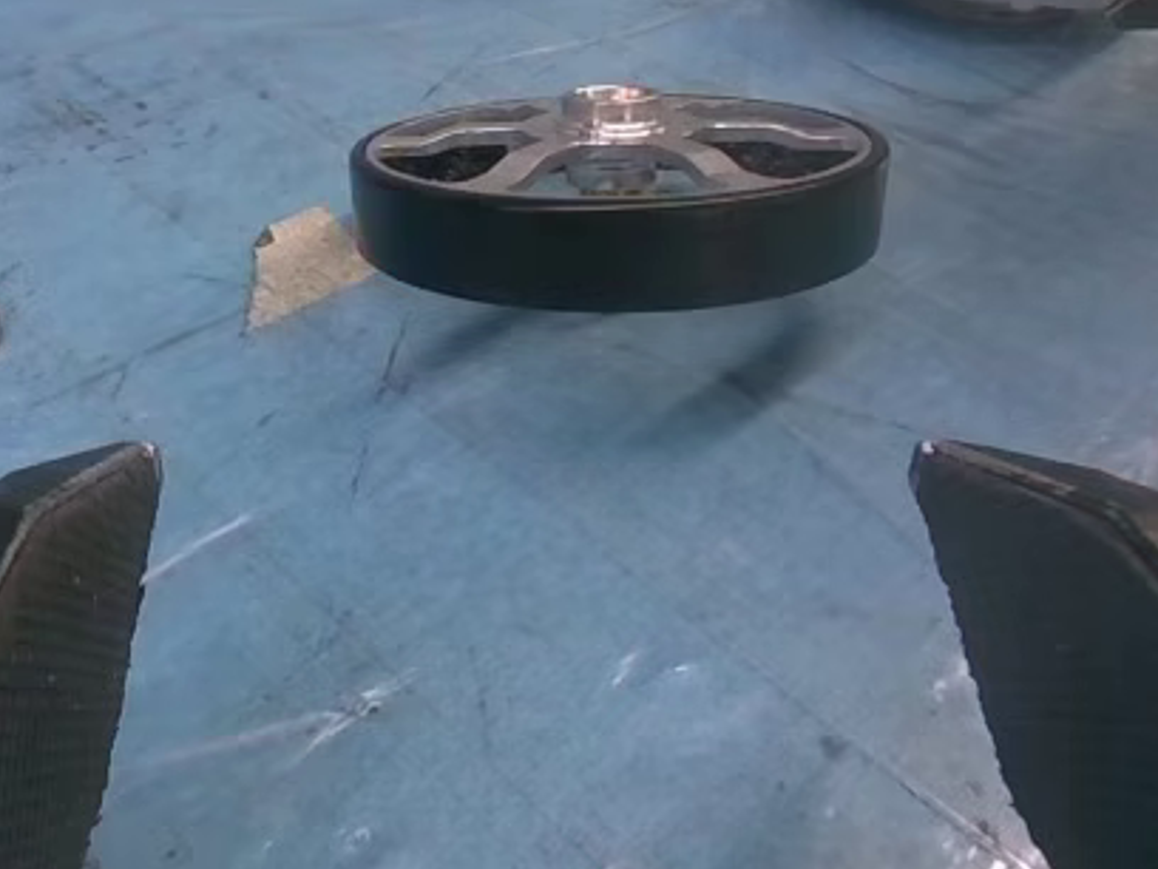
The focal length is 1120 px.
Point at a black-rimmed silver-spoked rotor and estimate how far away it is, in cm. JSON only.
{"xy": [756, 211], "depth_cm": 14.2}
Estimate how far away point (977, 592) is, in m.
0.090
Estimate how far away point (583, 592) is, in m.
0.143
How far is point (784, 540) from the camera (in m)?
0.150
